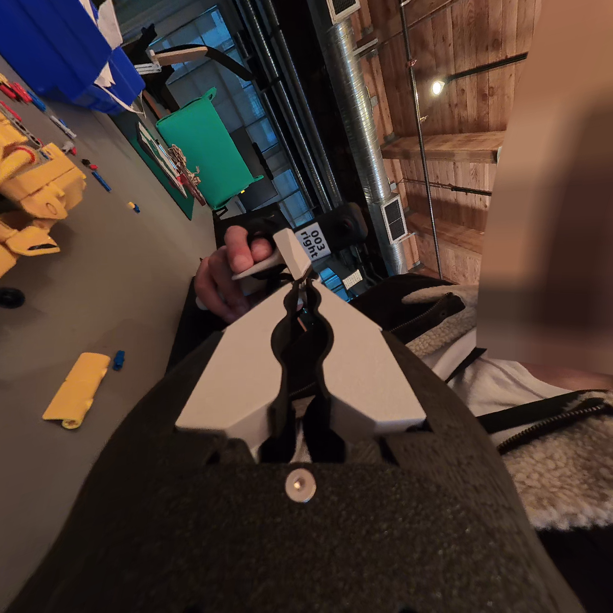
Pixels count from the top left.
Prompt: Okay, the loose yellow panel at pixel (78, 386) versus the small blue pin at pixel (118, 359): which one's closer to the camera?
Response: The loose yellow panel.

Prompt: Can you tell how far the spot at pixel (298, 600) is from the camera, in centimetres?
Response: 3.7 centimetres.

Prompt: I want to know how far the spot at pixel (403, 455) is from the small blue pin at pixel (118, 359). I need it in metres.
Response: 0.192 metres.

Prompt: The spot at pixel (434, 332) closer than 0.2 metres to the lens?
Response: No.

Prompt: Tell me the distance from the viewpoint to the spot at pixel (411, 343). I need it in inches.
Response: 12.3 inches.

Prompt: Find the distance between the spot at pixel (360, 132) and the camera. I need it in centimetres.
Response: 335.0 centimetres.

